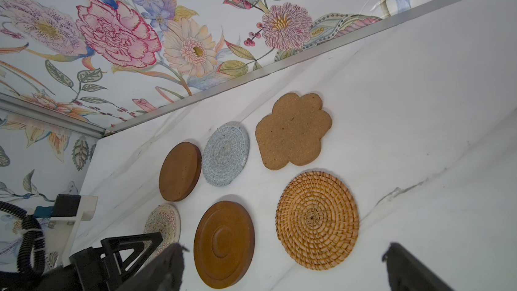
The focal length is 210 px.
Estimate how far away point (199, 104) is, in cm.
45.8
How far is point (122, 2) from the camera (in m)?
0.327
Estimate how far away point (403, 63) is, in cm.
27.3
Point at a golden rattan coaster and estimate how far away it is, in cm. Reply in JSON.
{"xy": [317, 218], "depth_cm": 25.2}
